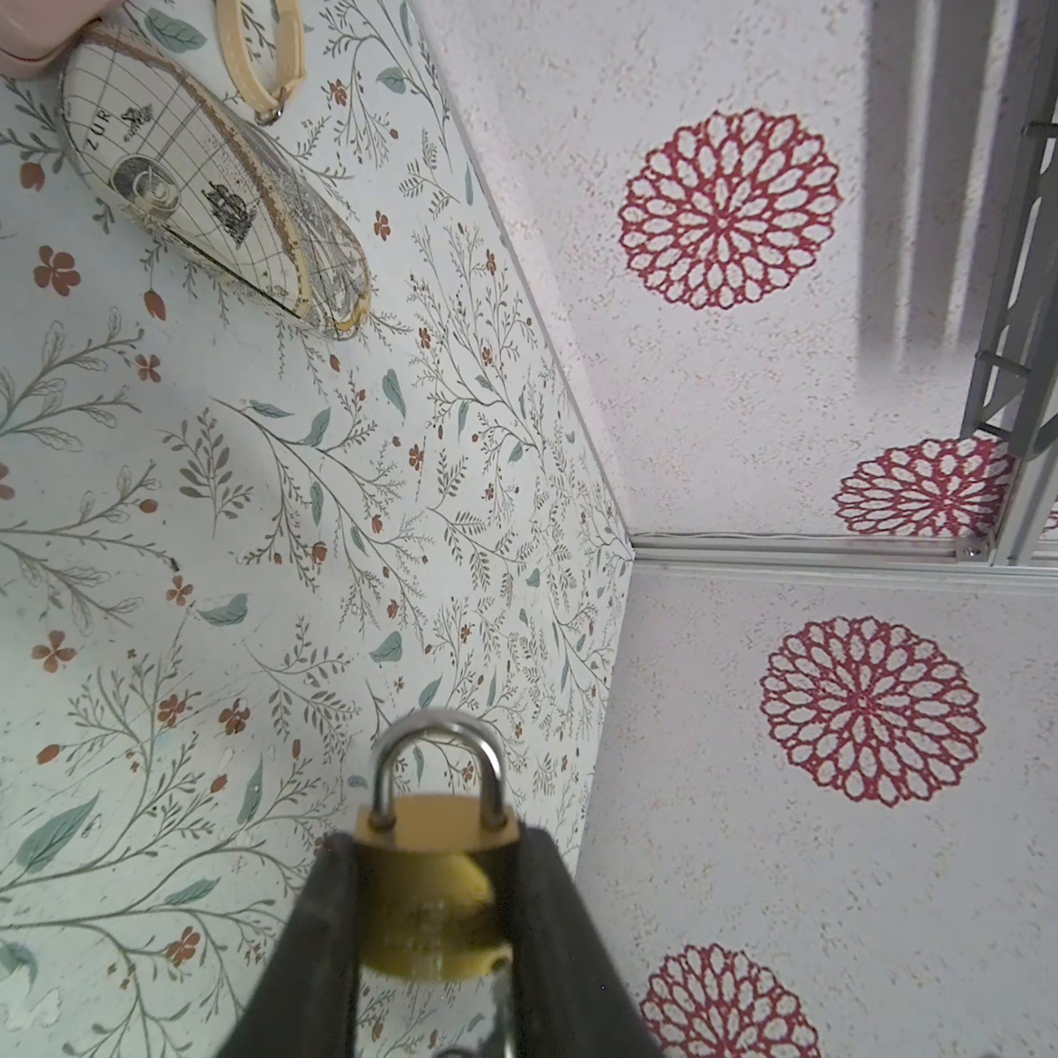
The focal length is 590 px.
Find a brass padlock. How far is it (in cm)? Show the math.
Pixel: (435, 843)
Opposite edges: (356, 845), (515, 845)
Apparent size = 515 − 356 = 159 px
Real size ≈ 2.2 cm
Depth = focal length × real size ÷ apparent size = 590 × 2.2 ÷ 159 = 8.2 cm
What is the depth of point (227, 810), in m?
0.292
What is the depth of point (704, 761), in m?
0.727
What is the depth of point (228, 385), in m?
0.290
